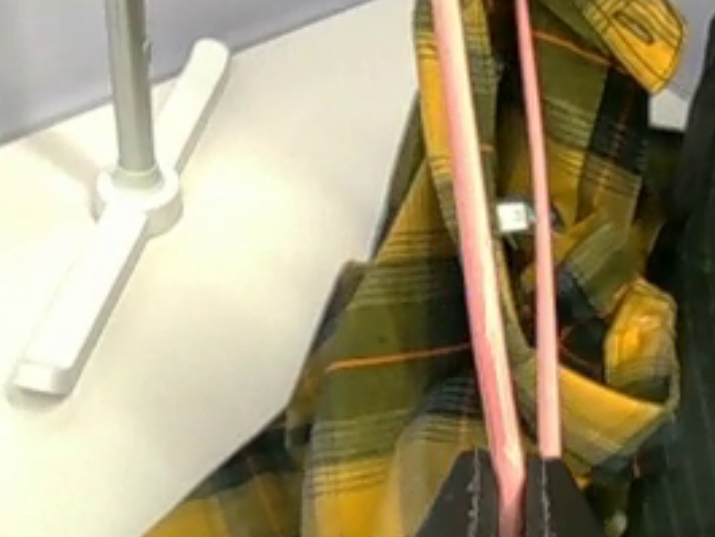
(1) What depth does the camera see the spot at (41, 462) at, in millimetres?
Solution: Around 649 millimetres.
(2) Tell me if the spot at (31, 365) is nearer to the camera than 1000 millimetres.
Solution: Yes.
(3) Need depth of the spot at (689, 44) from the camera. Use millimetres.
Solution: Around 1017 millimetres.
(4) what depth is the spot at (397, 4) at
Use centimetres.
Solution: Around 103.0 centimetres.
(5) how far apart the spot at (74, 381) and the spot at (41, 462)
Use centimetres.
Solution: Around 5.7 centimetres.
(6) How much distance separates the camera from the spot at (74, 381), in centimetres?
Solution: Around 68.4 centimetres.
